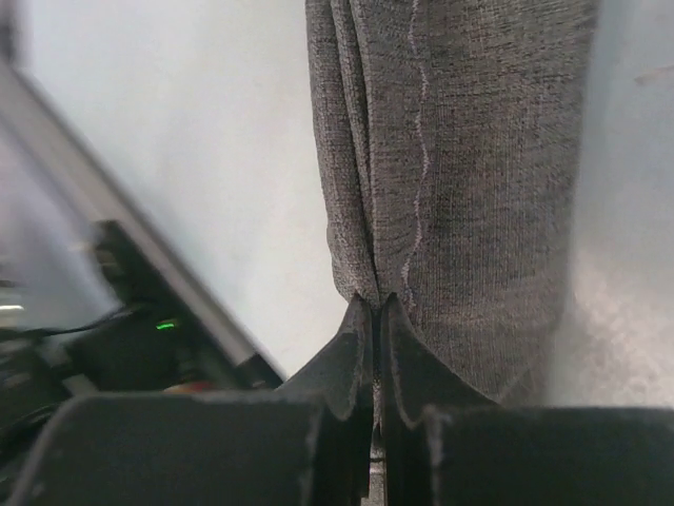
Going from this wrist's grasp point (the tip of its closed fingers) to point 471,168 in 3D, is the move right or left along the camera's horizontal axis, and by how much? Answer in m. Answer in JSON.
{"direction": "right", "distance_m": 0.030}

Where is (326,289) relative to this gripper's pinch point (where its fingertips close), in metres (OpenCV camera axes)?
(-0.018, 0.002, 0.090)

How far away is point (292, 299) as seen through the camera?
10.20 inches

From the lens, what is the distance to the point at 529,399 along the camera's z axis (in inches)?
6.85

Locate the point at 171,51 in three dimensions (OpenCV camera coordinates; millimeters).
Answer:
(-87, -107, 250)

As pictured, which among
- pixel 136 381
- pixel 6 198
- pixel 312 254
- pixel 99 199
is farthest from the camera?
pixel 6 198

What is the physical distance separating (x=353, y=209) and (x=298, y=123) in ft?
0.305

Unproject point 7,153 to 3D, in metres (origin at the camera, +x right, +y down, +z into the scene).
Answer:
(-0.296, -0.090, 0.440)

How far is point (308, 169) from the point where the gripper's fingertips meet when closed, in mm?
93

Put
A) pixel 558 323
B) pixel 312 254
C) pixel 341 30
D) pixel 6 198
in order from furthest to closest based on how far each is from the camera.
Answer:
pixel 6 198, pixel 312 254, pixel 558 323, pixel 341 30

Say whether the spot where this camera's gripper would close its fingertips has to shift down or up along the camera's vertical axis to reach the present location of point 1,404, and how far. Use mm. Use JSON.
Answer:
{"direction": "down", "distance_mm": 59}

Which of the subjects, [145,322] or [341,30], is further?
[145,322]

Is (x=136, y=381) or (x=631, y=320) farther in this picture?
(x=136, y=381)

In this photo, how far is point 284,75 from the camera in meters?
0.206

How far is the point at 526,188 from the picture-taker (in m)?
0.144

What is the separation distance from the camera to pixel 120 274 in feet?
1.128

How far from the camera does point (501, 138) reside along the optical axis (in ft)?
0.464

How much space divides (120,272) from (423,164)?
27.4 centimetres

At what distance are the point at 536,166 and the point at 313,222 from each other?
0.115m

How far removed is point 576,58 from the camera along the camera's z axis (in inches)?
5.07

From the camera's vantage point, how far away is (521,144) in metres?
0.141

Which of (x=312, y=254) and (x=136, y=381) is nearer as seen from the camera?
(x=312, y=254)

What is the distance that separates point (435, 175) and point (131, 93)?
223 millimetres

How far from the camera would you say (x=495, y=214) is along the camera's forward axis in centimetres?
14.8

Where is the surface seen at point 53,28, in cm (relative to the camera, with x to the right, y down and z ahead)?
(-18.7, -14.8, 31.9)

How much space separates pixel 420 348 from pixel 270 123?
0.158 meters

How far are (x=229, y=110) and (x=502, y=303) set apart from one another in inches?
6.55
